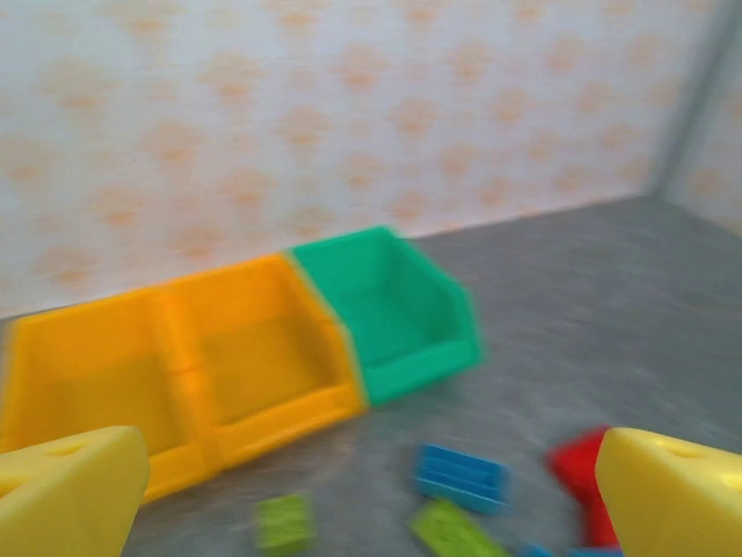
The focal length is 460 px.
Operator: How long is it, the blue lego at [462, 478] in inches?
Robot: 2.5 in
Operator: Which one is closer up, the small lime green brick at [284, 521] or the green bin at [408, 316]?
Robot: the small lime green brick
Operator: What does the blue lego at [462, 478] measure across in inches?
Robot: 1.4 in
